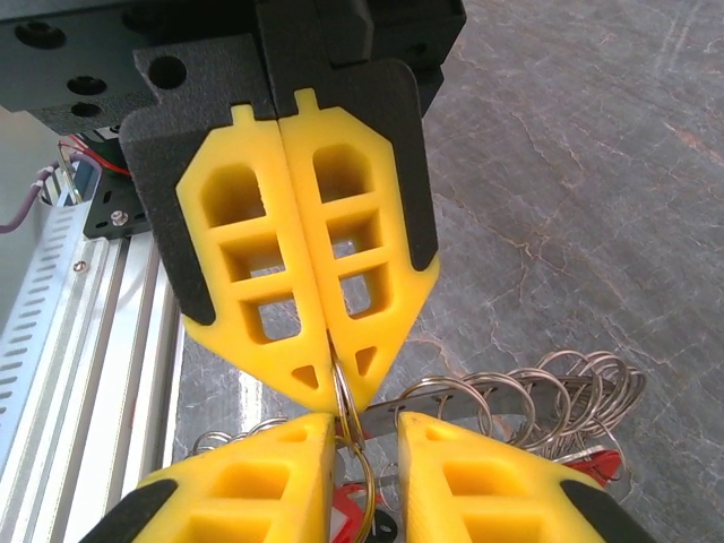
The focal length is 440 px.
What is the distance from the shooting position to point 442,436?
8.0 centimetres

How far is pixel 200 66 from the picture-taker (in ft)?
0.252

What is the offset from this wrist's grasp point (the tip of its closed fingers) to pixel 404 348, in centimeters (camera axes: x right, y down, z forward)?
(2.3, 1.4, 17.8)

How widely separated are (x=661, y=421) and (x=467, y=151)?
23.4 centimetres

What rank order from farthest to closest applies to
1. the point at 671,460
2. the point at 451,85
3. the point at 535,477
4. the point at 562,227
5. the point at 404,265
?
1. the point at 451,85
2. the point at 562,227
3. the point at 671,460
4. the point at 404,265
5. the point at 535,477

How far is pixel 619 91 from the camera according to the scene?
37.8 centimetres

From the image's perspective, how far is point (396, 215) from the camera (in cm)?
8.8

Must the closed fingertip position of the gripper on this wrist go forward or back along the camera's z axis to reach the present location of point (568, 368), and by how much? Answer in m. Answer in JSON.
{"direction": "forward", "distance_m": 0.157}

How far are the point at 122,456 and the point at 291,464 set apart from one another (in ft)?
0.812

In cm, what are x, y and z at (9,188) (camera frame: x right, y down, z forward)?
(-36.0, -8.0, 44.2)

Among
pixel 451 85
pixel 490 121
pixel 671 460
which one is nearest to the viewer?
pixel 671 460

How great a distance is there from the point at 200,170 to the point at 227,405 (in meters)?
0.222

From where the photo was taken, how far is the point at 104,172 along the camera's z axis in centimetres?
41.5

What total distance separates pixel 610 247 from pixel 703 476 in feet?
0.455

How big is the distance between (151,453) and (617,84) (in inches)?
18.01

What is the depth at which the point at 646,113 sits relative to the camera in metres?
0.356

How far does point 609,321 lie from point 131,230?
36.4cm

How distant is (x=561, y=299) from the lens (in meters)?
0.273

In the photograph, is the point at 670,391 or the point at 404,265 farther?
the point at 670,391

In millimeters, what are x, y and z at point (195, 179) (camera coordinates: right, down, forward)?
(-30, -16, 78)

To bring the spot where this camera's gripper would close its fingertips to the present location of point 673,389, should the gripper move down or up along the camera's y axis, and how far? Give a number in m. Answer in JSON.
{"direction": "down", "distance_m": 0.029}

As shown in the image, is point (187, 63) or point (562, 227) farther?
point (562, 227)

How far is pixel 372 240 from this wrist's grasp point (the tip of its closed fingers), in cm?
4.1

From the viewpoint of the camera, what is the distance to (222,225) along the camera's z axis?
0.081 m

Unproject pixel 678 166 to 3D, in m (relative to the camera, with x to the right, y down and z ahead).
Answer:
(0.227, -0.074, 0.319)

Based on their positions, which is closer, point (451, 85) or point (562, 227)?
point (562, 227)

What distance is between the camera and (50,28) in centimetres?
7.5
